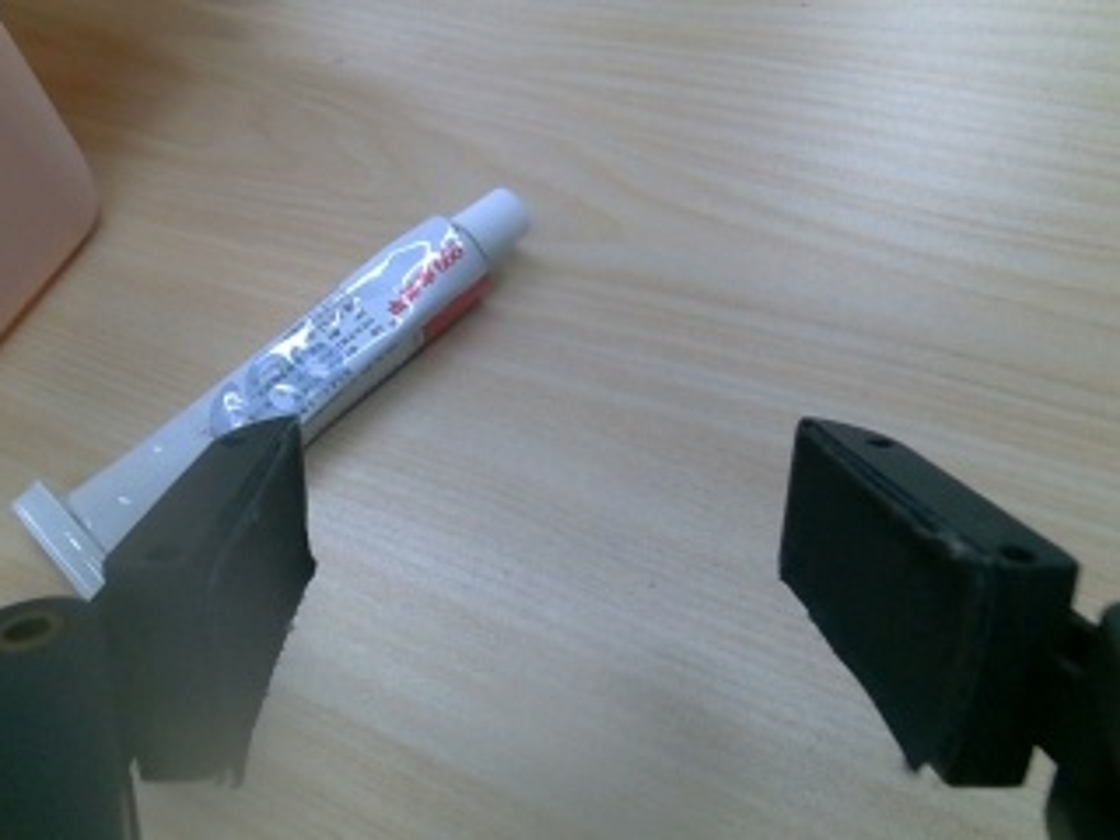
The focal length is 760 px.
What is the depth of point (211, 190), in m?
0.21
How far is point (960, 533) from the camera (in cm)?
7.0
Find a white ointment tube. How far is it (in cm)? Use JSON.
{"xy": [421, 285], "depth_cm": 17.0}
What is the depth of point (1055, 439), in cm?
15.9
